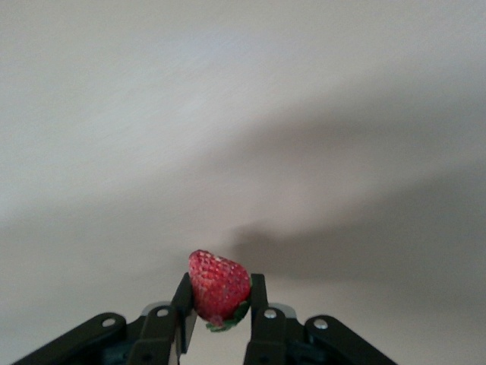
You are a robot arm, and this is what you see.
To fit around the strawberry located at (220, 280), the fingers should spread 2.6 centimetres.
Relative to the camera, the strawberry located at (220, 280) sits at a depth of 13.1 centimetres.
